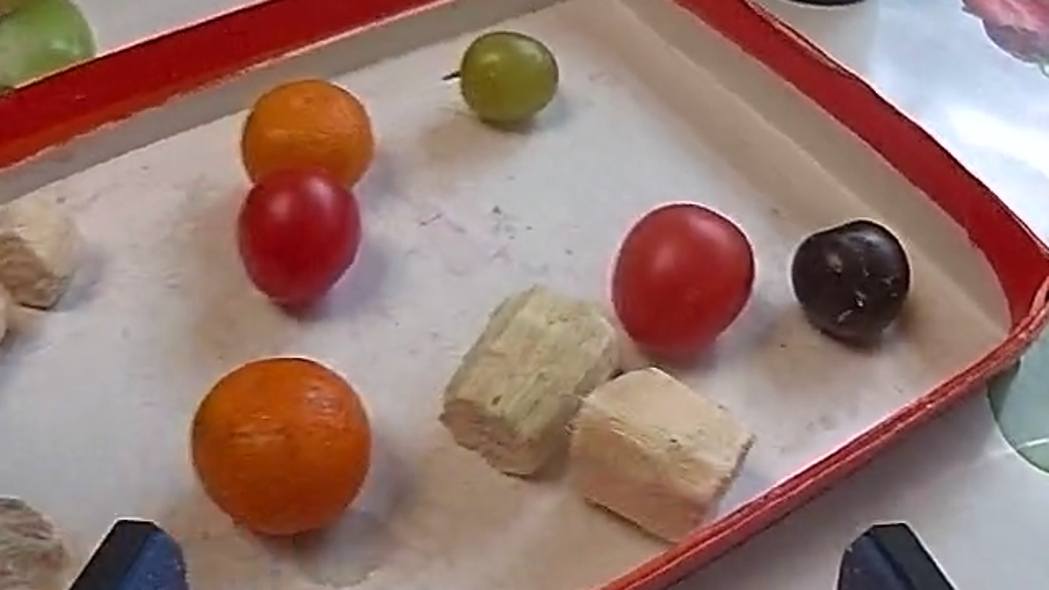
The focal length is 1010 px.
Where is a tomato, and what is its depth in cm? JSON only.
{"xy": [685, 265], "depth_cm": 21.6}
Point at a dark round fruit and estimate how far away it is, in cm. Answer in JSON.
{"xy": [848, 272], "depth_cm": 22.0}
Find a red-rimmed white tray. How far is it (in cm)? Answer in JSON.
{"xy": [458, 574], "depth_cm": 19.4}
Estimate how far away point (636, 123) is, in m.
0.290
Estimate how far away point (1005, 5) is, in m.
0.344
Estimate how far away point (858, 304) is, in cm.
22.0
